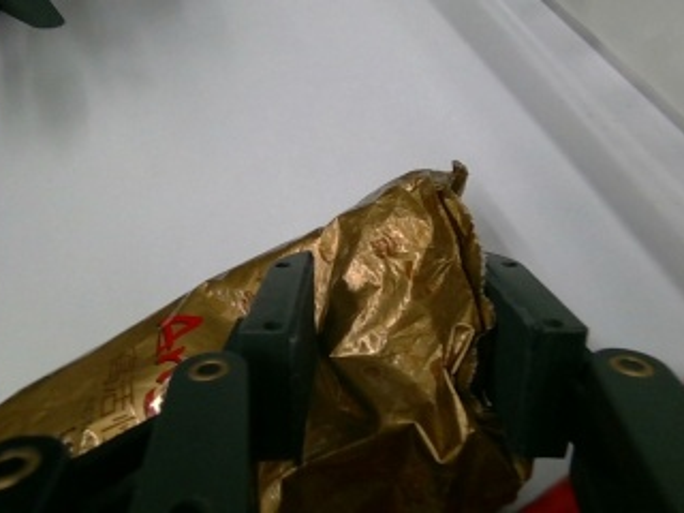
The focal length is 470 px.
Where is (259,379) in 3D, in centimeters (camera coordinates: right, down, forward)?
(-1.2, 1.8, 6.9)

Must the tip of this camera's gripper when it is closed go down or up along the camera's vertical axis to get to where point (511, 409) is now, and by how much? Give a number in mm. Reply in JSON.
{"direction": "down", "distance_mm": 18}

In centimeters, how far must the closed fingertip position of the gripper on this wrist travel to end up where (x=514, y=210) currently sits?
5.1

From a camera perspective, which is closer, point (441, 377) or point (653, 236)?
point (441, 377)

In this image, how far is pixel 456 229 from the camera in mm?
84

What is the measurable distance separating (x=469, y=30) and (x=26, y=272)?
190 millimetres

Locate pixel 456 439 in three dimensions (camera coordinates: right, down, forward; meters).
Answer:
(0.018, 0.029, 0.072)

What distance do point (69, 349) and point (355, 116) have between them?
12.7 centimetres

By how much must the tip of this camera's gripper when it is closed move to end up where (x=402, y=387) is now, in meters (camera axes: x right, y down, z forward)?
(-0.002, 0.015, -0.037)

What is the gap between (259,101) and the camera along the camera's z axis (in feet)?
0.60

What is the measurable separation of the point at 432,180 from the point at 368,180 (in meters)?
0.07

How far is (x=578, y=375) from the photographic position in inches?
2.73

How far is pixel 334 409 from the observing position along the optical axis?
78 mm

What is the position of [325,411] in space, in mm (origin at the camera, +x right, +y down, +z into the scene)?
(-3, 26, 79)

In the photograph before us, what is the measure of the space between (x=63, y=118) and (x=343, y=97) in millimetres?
132

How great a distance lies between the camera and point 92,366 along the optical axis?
9.9 centimetres

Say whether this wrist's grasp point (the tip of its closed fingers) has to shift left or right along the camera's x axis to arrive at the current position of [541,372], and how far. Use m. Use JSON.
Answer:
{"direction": "right", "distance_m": 0.018}

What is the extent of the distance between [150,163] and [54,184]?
0.149 feet

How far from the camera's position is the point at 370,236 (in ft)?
0.29

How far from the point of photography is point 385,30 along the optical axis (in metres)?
0.18

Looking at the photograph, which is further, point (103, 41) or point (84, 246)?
point (103, 41)

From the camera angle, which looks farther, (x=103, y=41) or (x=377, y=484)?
(x=103, y=41)

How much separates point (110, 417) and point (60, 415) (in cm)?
1.2

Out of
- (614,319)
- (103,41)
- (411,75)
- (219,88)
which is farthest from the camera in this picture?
(103,41)

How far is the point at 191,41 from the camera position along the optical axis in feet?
0.69

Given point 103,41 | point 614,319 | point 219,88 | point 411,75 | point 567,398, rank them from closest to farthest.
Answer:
point 567,398 → point 614,319 → point 411,75 → point 219,88 → point 103,41

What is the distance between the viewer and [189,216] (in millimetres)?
169
